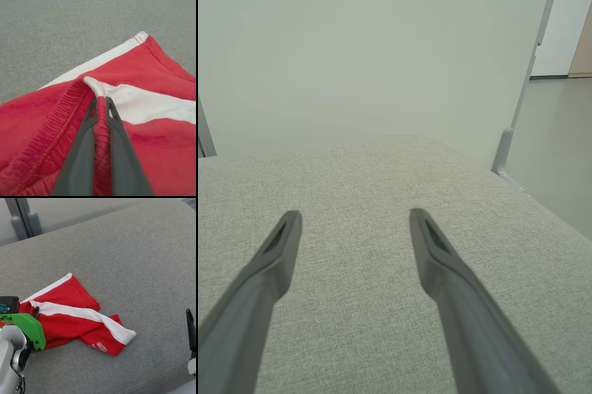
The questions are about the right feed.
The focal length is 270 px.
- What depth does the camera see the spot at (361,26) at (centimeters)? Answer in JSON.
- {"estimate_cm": 67.0}
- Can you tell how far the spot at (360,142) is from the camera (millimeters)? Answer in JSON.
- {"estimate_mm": 512}
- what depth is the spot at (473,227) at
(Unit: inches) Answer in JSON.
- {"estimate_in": 12.3}
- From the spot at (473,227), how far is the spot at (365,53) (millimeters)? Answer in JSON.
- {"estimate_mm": 593}
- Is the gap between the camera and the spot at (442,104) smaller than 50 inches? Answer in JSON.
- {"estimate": true}
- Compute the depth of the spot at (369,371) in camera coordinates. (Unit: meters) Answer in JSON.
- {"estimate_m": 0.180}
